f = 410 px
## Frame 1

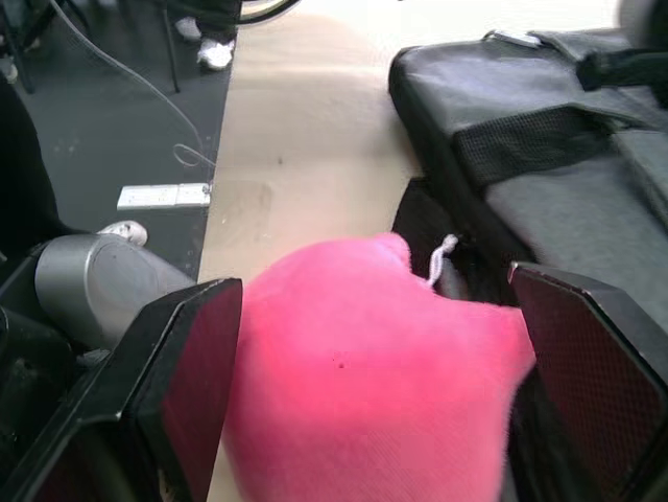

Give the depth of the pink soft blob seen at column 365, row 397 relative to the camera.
85 millimeters
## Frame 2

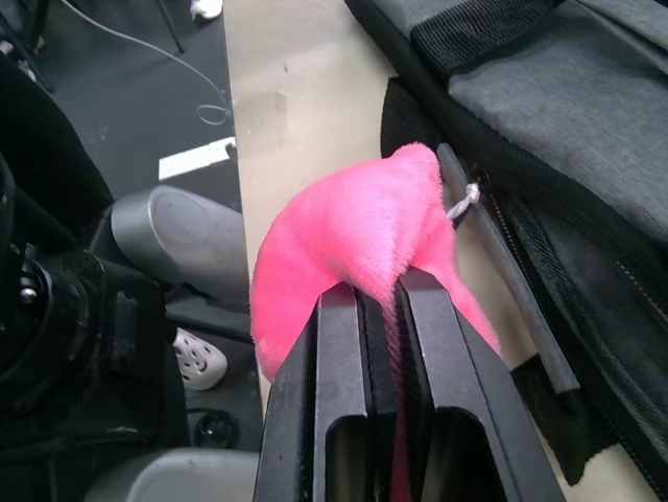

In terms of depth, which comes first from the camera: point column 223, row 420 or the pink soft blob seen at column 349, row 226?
the pink soft blob seen at column 349, row 226
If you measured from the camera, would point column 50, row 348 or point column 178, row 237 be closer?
point column 50, row 348
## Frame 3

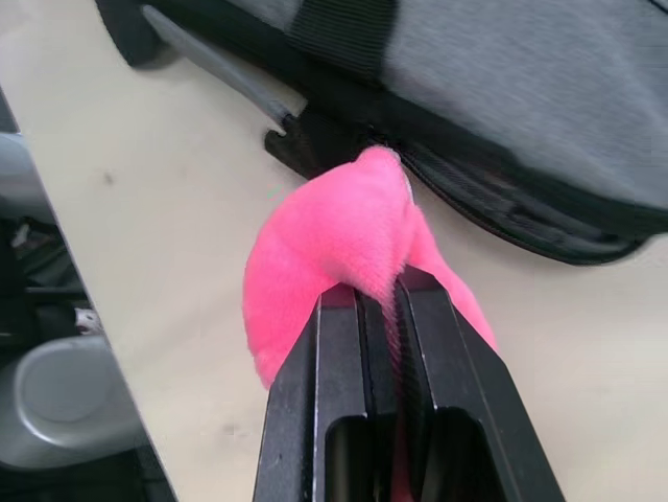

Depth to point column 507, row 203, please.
149 millimeters
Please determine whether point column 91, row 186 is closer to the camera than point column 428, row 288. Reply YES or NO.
NO
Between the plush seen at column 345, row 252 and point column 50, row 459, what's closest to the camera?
the plush seen at column 345, row 252
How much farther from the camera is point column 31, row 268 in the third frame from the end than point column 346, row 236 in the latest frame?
237 millimeters
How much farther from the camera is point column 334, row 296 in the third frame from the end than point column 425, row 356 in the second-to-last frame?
46 millimeters
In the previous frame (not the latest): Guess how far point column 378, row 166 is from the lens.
114 millimeters
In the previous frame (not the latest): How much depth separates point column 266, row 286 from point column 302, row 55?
160 millimeters
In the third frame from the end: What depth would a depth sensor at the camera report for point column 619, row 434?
61 millimeters
